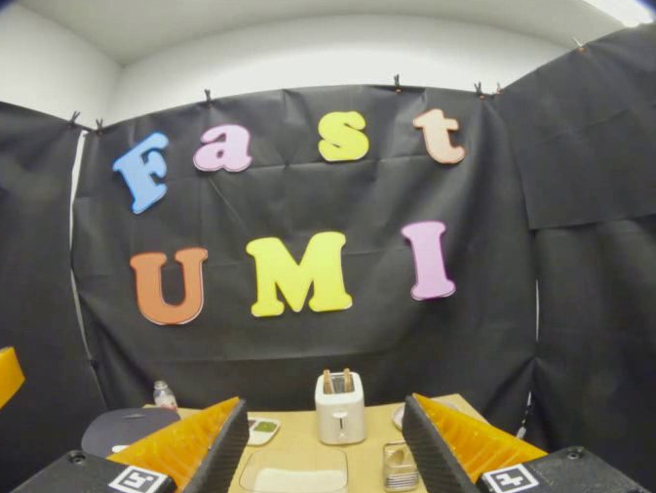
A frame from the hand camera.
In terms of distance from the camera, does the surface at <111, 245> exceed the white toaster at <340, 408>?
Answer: Yes
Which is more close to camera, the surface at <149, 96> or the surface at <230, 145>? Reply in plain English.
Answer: Between the surface at <149, 96> and the surface at <230, 145>, the one that comes first in depth is the surface at <230, 145>.
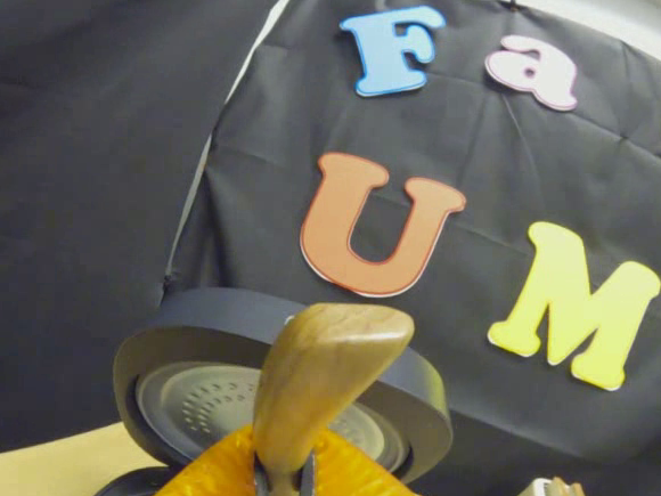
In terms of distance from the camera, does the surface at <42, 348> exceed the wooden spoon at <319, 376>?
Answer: Yes
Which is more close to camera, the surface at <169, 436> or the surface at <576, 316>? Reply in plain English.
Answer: Between the surface at <169, 436> and the surface at <576, 316>, the one that comes first in depth is the surface at <169, 436>.
